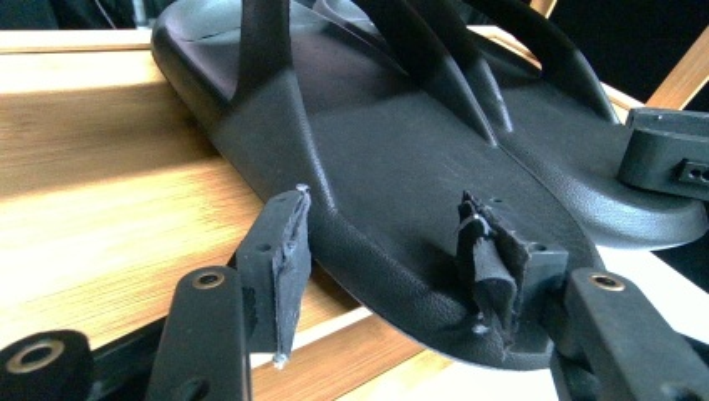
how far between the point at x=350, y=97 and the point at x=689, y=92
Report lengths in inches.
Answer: 10.4 in
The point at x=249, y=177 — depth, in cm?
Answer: 12.4 cm
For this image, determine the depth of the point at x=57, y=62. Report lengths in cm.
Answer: 19.1 cm
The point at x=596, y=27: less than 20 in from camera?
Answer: No
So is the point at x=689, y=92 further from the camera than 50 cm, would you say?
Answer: No
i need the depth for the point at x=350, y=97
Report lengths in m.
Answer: 0.170 m
